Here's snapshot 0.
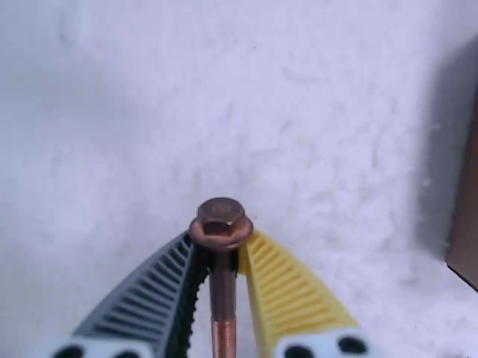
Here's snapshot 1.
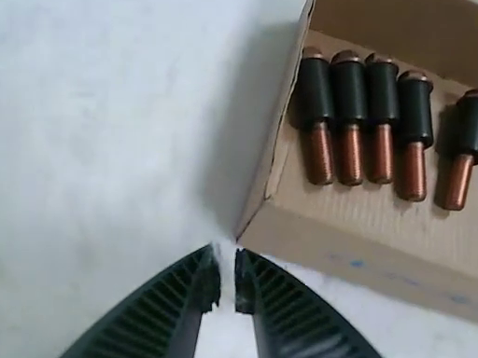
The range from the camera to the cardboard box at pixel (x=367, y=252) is 17.3 centimeters.
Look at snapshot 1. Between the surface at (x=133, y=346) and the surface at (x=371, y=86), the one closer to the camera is the surface at (x=133, y=346).
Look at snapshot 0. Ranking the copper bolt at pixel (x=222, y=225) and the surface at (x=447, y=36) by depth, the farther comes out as the surface at (x=447, y=36).
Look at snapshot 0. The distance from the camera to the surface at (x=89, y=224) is 20.9 centimeters.
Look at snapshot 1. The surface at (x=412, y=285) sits 18.8 centimeters from the camera.
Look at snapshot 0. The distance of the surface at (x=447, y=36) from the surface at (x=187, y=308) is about 19.2 centimeters.
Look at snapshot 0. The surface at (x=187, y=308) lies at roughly 9.3 centimeters from the camera.
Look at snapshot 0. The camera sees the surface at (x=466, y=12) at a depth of 17.9 centimeters.
